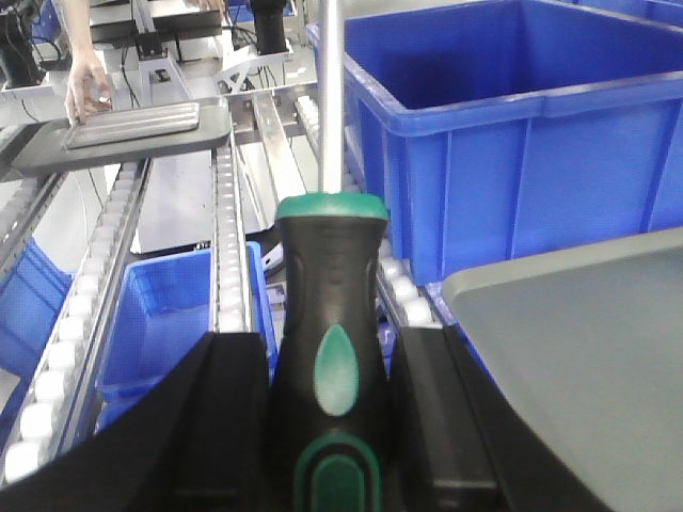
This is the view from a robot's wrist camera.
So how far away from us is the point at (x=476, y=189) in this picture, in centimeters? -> 45.0
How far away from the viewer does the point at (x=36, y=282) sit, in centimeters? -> 110.0
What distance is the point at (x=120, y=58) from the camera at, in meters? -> 1.414
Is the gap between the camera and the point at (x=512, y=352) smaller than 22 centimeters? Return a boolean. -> False
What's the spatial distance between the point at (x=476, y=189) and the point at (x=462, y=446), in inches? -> 15.4
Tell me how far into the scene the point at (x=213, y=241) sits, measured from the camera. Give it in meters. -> 0.614
